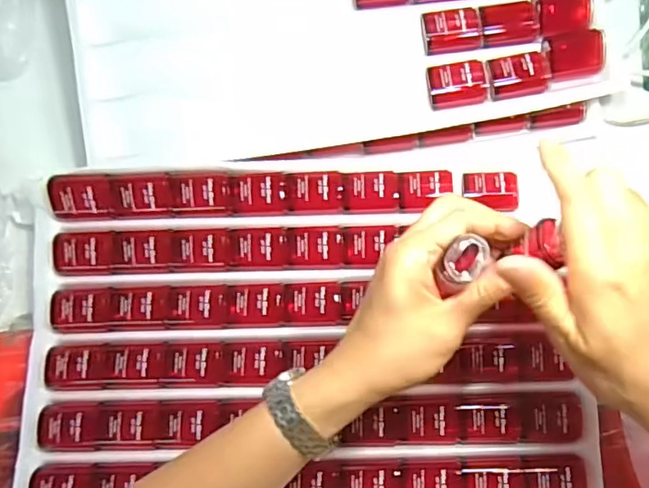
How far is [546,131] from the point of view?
0.401 metres

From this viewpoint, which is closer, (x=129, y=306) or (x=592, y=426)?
(x=592, y=426)

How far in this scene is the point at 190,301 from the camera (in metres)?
0.402

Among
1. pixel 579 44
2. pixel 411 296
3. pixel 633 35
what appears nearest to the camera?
pixel 411 296

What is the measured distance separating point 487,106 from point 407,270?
7.23 inches

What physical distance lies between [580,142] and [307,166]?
214 mm

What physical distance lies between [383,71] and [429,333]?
0.759 ft

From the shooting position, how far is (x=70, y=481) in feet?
1.261

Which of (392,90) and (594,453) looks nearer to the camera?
(594,453)

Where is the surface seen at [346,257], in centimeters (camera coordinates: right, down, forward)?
(1.8, 1.0, 39.3)

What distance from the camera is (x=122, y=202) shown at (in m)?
0.420

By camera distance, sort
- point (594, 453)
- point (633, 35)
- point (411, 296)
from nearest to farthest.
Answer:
point (411, 296)
point (594, 453)
point (633, 35)

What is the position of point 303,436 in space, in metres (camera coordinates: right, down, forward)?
(-0.010, 0.100, 0.277)

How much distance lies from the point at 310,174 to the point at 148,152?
0.416ft

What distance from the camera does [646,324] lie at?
219 mm

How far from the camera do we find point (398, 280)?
0.272m

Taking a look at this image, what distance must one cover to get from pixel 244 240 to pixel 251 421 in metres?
0.150

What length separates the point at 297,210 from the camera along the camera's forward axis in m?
0.407

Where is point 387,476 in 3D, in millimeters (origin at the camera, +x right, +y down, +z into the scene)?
(41, 153, 340)

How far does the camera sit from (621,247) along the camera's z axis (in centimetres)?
22.5

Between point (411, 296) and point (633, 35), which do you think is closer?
point (411, 296)

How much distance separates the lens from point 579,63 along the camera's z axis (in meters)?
0.383

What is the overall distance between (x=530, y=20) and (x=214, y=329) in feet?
1.063
